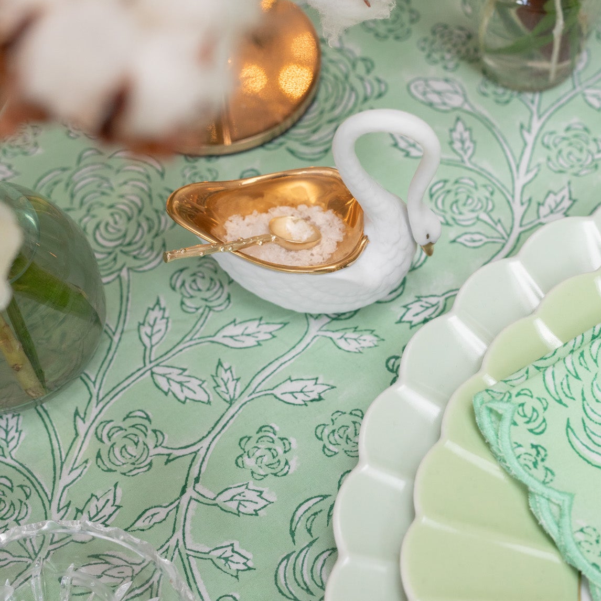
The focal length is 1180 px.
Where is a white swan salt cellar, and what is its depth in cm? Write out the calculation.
Location: (340, 194)
Edge pixels: (203, 239), (422, 199)
Span in the image = sqrt((422 - 203)^2 + (239 - 199)^2) = 223 px
True span: about 8.3 cm
Distance from the camera = focal length * true span / span in the image = 1180 * 8.3 / 223 = 43.9 cm
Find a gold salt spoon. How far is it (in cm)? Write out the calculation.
Location: (255, 240)
Edge pixels: (163, 256), (318, 229)
Span in the image = sqrt((318 - 163)^2 + (256 - 229)^2) = 157 px
True span: about 5.9 cm
Distance from the camera = focal length * true span / span in the image = 1180 * 5.9 / 157 = 44.3 cm
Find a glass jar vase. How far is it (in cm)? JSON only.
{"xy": [539, 10], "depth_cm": 48.0}
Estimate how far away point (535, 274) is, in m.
0.442
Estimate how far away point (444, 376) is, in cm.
41.9
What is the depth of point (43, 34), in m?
0.244
